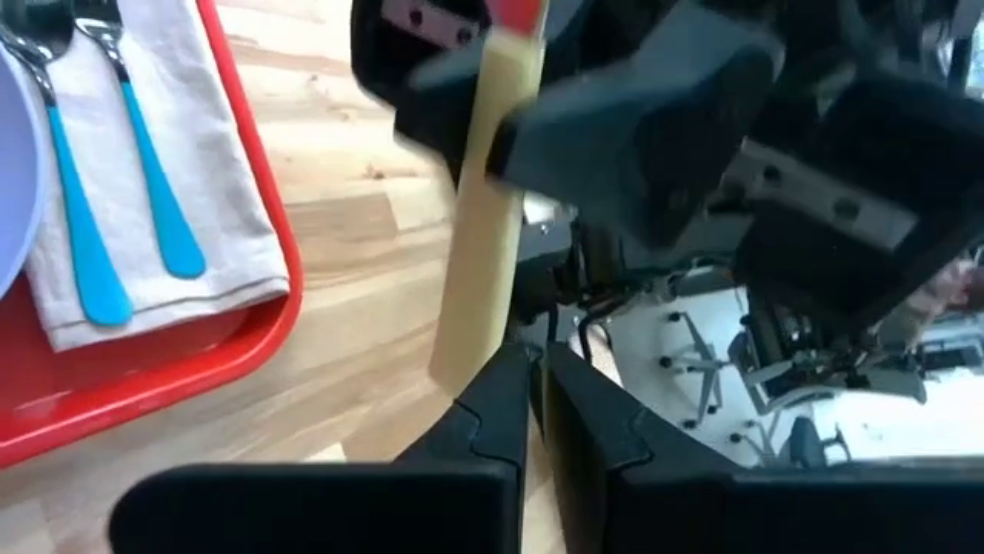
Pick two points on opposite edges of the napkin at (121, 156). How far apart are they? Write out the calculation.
Real size ≈ 16.3 cm
Edge pixels: (86, 38), (172, 324)
Size in the image = √((172 − 86)² + (324 − 38)²) = 299 px
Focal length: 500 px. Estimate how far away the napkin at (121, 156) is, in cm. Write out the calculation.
Depth = focal length × real size / size in the image = 500 × 16.3 / 299 = 27.3 cm
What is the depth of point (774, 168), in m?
0.136
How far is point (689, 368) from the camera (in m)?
3.266
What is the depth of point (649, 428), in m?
0.067
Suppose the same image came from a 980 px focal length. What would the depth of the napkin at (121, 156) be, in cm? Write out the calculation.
Depth = focal length × real size / size in the image = 980 × 16.3 / 299 = 53.4 cm
